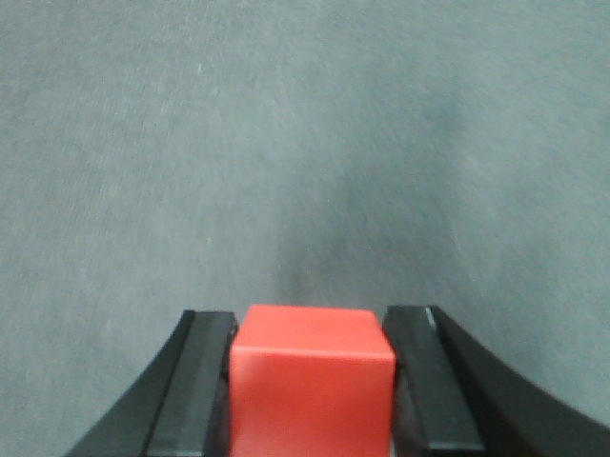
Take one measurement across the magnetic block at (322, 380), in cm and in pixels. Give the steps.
Actual span ≈ 3.3 cm
Edges: (230, 380), (393, 380)
Span in the image = 393 − 230 = 163 px
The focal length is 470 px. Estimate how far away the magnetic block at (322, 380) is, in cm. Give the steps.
Distance = focal length × actual span / span in the image = 470 × 3.3 / 163 = 9.5 cm
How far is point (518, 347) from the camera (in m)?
0.246
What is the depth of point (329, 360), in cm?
9.5
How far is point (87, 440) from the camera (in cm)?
7.2
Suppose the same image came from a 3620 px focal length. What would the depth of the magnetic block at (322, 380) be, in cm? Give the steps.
Distance = focal length × actual span / span in the image = 3620 × 3.3 / 163 = 73.3 cm
